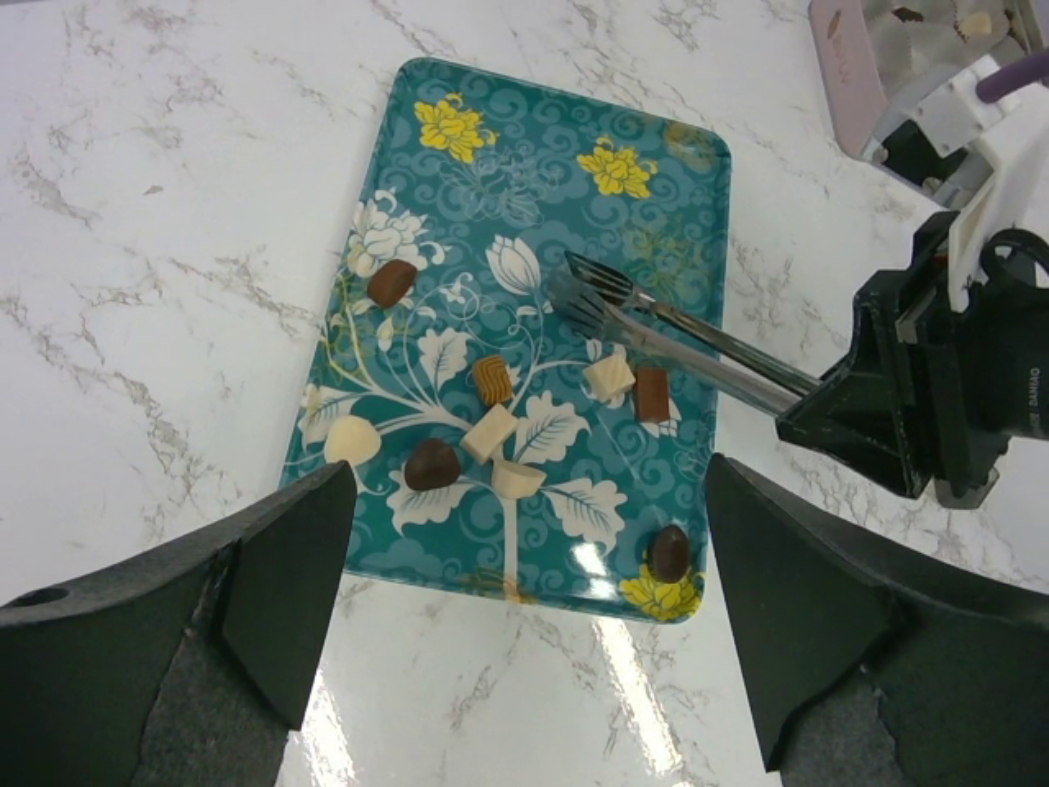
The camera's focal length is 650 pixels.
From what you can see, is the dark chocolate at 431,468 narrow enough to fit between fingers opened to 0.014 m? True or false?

false

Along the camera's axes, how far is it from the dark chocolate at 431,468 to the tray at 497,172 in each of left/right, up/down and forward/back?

right 0.033 m, up 0.208 m, forward 0.094 m

